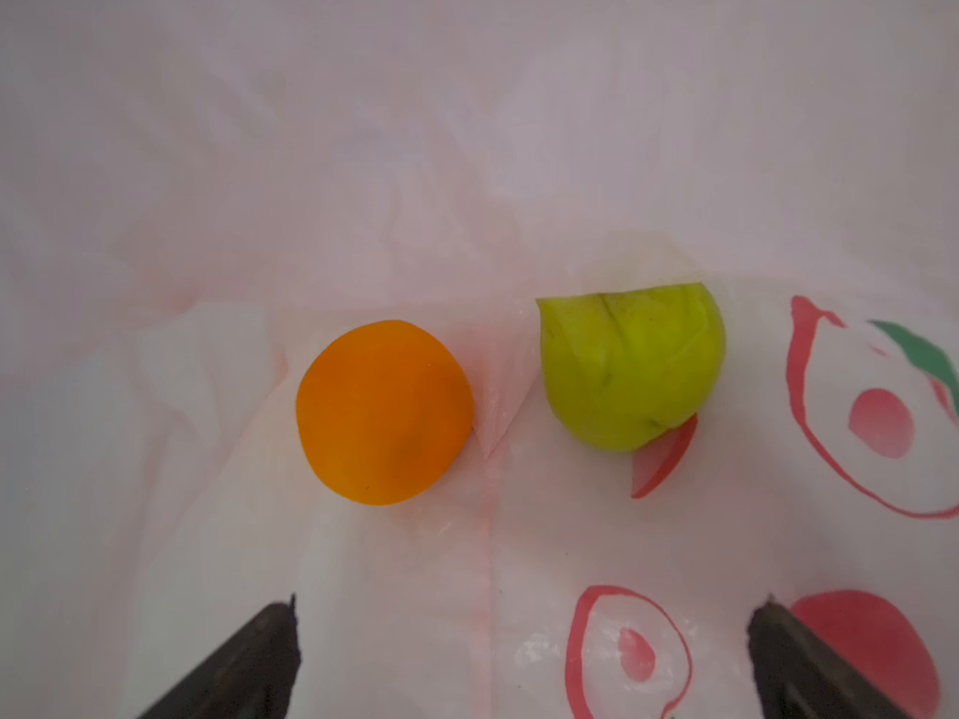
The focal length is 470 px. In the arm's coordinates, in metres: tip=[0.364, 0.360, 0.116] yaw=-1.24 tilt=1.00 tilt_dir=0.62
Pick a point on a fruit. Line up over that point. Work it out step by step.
Fruit: at (631, 349)
Spot straight below the gripper: (630, 633)
Error right in the image: about 0.019 m
Error up in the image: about 0.081 m
Image right, in the arm's axes = (cos(yaw), sin(yaw)) = (cos(-1.24), sin(-1.24)) = (0.325, -0.946)
Image up, in the arm's axes = (-sin(yaw), cos(yaw)) = (0.946, 0.325)
Move = error right * image right + error up * image up = 0.019 * (0.325, -0.946) + 0.081 * (0.946, 0.325) = (0.083, 0.008) m
Goal = tip + move = (0.364, 0.360) + (0.083, 0.008) = (0.447, 0.368) m
Length of the move = sqrt(0.083^2 + 0.008^2) = 0.083 m
Lined up to begin with (within 0.02 m)? 0.083 >= 0.02, so no
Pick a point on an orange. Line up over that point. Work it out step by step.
Orange: at (386, 398)
Spot straight below the gripper: (630, 633)
Error right in the image: about -0.075 m
Error up in the image: about 0.075 m
Image right, in the arm's axes = (cos(yaw), sin(yaw)) = (cos(-1.24), sin(-1.24)) = (0.325, -0.946)
Image up, in the arm's axes = (-sin(yaw), cos(yaw)) = (0.946, 0.325)
Move = error right * image right + error up * image up = -0.075 * (0.325, -0.946) + 0.075 * (0.946, 0.325) = (0.047, 0.095) m
Goal = tip + move = (0.364, 0.360) + (0.047, 0.095) = (0.411, 0.455) m
Length of the move = sqrt(0.047^2 + 0.095^2) = 0.106 m
Lined up to begin with (within 0.02 m)? 0.106 >= 0.02, so no
